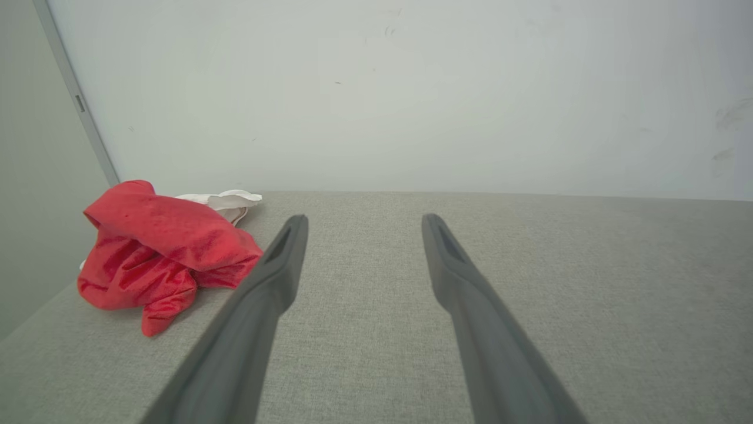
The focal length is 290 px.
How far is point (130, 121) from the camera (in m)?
0.663
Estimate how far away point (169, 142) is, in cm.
68.1
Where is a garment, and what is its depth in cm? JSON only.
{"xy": [159, 247], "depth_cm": 24.1}
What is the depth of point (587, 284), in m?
0.271
